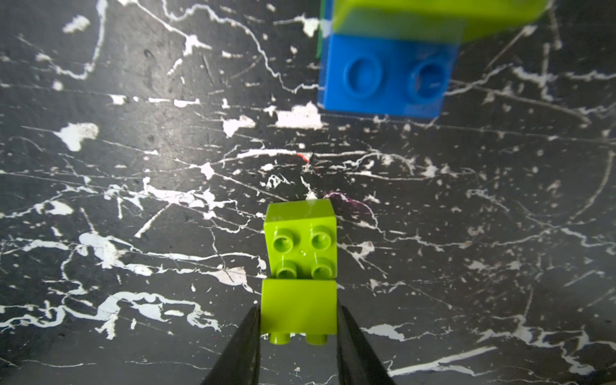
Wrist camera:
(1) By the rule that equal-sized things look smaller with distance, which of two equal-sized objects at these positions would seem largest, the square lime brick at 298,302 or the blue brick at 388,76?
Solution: The blue brick.
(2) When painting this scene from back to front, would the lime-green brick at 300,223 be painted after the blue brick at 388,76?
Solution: No.
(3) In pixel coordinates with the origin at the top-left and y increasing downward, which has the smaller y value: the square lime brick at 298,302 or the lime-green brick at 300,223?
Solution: The lime-green brick.
